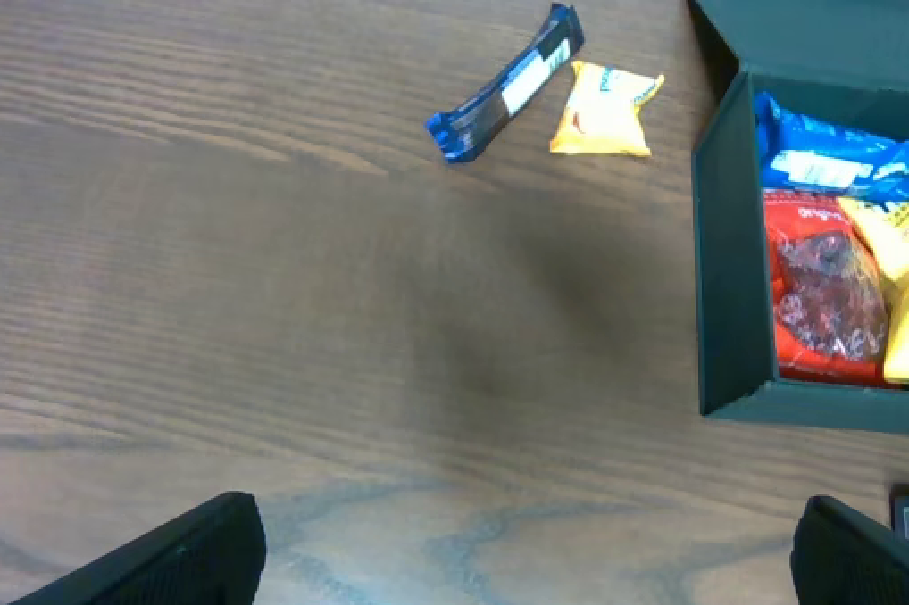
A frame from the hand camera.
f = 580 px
If the yellow cheese packet at <600, 131> and the dark blue snack packet at <461, 127> got mixed up and traded places, where would the yellow cheese packet at <600, 131> sit relative to the dark blue snack packet at <461, 127> afterward, right or left?
=> Left
Should I tell a person facing the camera to turn to their right from the yellow cheese packet at <600, 131> to find the dark blue snack packet at <461, 127>?
=> Yes
